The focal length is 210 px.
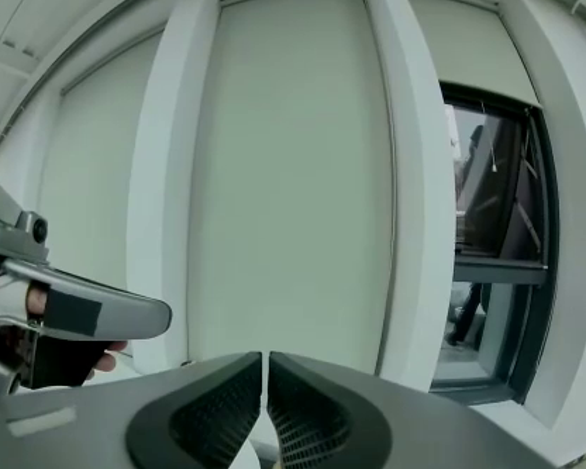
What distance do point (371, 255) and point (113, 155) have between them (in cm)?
132.8

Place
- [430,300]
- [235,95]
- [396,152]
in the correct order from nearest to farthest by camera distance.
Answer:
[430,300], [396,152], [235,95]

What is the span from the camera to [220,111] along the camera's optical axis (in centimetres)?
83.6

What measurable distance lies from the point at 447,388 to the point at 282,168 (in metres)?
1.263

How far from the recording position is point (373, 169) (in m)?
0.721

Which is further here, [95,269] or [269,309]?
[95,269]

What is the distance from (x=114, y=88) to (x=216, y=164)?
3.357 ft

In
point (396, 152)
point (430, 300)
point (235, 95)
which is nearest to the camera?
point (430, 300)

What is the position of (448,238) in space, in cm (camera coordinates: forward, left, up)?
(49.9, -40.8, -0.4)

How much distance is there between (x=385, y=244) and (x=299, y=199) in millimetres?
336

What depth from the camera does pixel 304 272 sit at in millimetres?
742

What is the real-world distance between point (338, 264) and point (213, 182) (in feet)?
1.916

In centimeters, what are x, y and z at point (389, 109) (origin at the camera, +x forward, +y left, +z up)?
(71.1, -36.2, 46.6)

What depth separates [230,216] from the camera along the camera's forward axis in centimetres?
80.1

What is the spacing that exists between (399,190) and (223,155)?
26.59 inches

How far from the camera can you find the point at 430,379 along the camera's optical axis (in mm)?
480

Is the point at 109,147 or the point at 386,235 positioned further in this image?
the point at 109,147

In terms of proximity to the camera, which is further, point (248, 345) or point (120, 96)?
point (120, 96)

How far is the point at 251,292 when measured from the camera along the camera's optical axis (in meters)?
0.770

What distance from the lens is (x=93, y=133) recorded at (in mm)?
937

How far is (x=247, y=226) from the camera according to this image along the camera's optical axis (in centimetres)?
78.7

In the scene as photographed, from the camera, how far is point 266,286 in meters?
0.760

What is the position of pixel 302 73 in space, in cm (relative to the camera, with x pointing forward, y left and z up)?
(78.3, -5.0, 66.8)
